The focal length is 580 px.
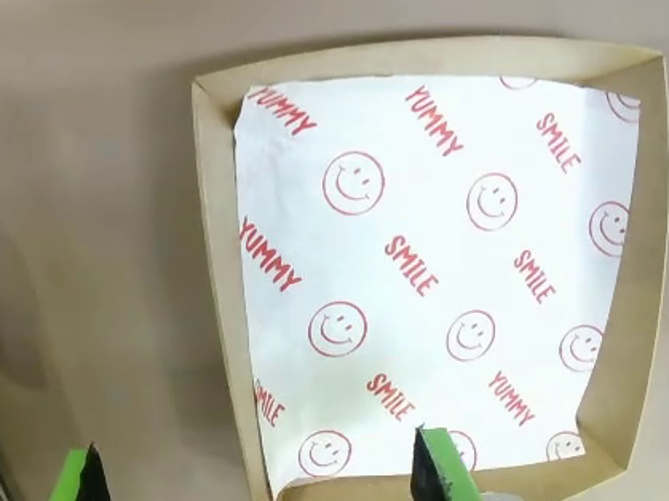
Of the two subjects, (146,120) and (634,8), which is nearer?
(146,120)

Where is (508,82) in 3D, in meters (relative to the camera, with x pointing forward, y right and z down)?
(0.164, 0.053, -0.050)

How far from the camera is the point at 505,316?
7.37 inches

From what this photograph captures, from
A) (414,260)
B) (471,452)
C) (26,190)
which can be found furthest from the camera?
(471,452)

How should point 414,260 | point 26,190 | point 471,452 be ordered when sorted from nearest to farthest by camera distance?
point 26,190
point 414,260
point 471,452

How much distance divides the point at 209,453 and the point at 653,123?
173 mm

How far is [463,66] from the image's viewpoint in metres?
0.154

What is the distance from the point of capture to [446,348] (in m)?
0.184

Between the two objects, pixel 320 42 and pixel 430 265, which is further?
pixel 430 265

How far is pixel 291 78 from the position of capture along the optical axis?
0.146 meters

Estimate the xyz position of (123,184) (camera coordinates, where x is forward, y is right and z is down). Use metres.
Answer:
(0.148, -0.057, -0.018)

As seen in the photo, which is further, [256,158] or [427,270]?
[427,270]

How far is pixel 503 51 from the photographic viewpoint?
15.1cm

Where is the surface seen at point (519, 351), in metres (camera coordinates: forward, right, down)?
(0.192, 0.065, 0.034)

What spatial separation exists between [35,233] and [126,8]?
0.218 ft

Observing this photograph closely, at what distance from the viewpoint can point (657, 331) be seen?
0.171 metres

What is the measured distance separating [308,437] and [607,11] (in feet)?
0.576

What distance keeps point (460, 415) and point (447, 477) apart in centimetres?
8.2

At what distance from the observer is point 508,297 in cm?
18.5

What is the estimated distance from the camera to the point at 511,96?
0.166 metres

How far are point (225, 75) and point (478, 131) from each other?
76mm

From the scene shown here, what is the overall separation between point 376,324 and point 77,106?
107mm

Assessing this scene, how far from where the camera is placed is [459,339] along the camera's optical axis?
18.5 cm
